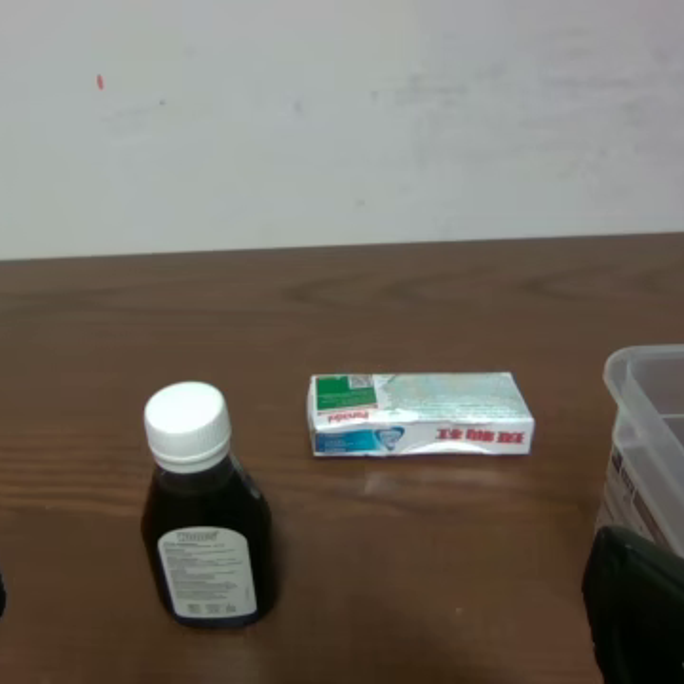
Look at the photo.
Need to know how long the box near (407,415) is before moving on. Use a full sentence. The true length of the box near (407,415), not its pixel size, is 11.9 centimetres.
To grasp the bottle, what opening width is needed? Tell me briefly. For the bottle, the width is 4.7 centimetres.
narrower than 8 centimetres, the box near (407,415)? Write 1 for yes and 0 for no. 1
Measure how far the bottle near (208,529) and the box near (407,415) are from each other. Use a full sentence. The distance separating the bottle near (208,529) and the box near (407,415) is roughly 14.3 centimetres.
Of the bottle and the box near (407,415), which is a longer way from the camera? Use a full sentence. Between the bottle and the box near (407,415), the greater distance from the camera belongs to the box.
